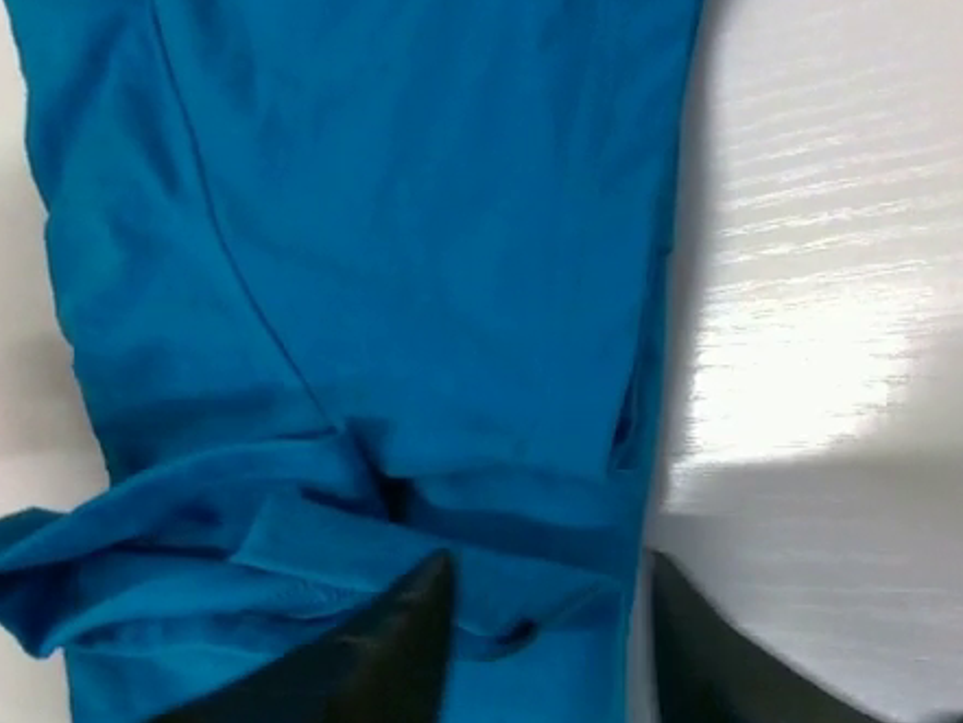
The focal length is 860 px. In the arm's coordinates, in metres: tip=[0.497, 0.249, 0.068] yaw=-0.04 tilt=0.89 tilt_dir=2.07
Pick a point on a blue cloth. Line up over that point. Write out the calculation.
Blue cloth: pixel (357, 184)
Where the gripper would land: (672, 525)
Offset right in the image: about -0.078 m
Offset up in the image: about 0.078 m
Image right, in the arm's axes = (cos(yaw), sin(yaw)) = (cos(-0.04), sin(-0.04)) = (0.999, -0.040)
Image up, in the arm's axes = (-sin(yaw), cos(yaw)) = (0.040, 0.999)
Move = offset right * image right + offset up * image up = -0.078 * (0.999, -0.040) + 0.078 * (0.040, 0.999) = (-0.075, 0.081) m
Target = tip + move = (0.497, 0.249) + (-0.075, 0.081) = (0.422, 0.330) m
Length of the move = sqrt((-0.075)^2 + 0.081^2) = 0.110 m
Lined up before moving (within 0.02 m)? 0.110 >= 0.02, so no
